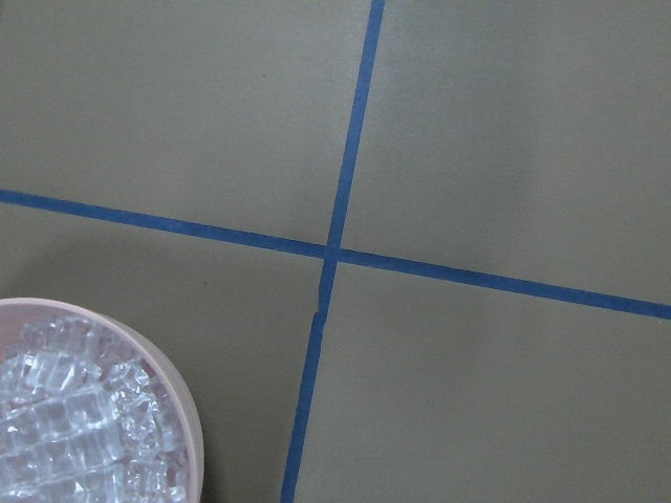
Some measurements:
the spot at column 143, row 307 depth (from camera) - 365mm
the spot at column 569, row 410 depth (from camera) - 348mm
the spot at column 268, row 365 depth (from camera) - 358mm
